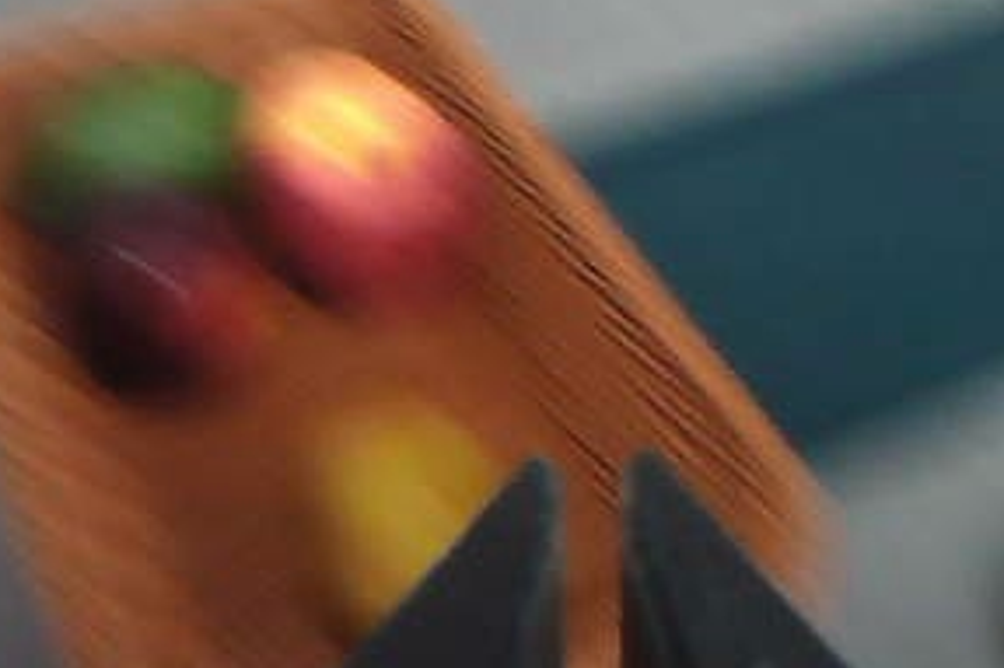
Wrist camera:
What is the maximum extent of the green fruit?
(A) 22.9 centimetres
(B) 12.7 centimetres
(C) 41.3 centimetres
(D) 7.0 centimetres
(D)
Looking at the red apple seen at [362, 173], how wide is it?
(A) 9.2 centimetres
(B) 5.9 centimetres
(A)
